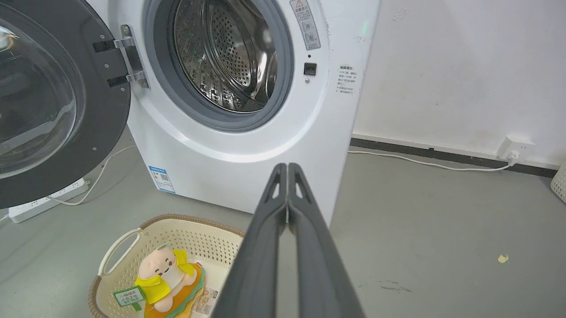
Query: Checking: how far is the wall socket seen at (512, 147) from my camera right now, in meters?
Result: Roughly 0.808 meters
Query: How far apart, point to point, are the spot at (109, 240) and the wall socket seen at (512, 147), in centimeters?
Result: Roughly 145.9 centimeters
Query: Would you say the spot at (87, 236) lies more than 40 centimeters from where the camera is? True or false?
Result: True
